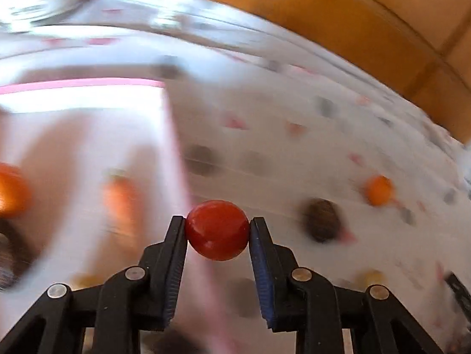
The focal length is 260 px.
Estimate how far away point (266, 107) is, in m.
0.299
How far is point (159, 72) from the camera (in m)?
0.264
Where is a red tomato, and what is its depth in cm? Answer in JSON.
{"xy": [217, 228], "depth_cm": 10.6}
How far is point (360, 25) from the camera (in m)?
0.371
